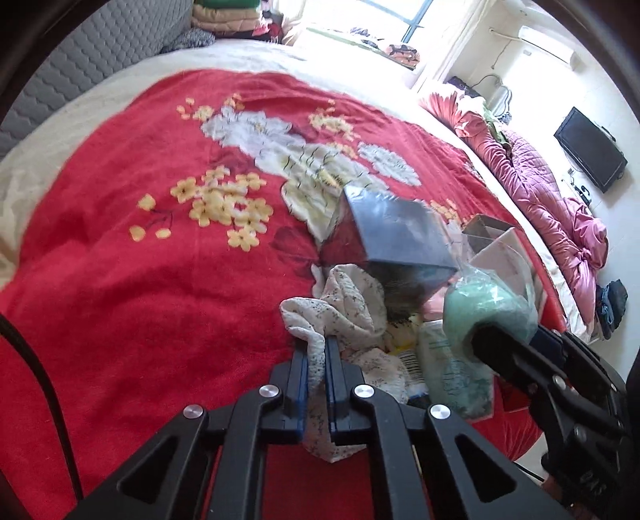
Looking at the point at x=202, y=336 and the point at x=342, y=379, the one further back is the point at x=202, y=336.
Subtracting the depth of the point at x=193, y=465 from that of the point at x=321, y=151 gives 24 cm.
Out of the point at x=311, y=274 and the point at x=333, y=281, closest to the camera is the point at x=333, y=281.
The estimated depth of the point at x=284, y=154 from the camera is 27 cm.
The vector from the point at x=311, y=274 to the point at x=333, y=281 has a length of 6 cm.
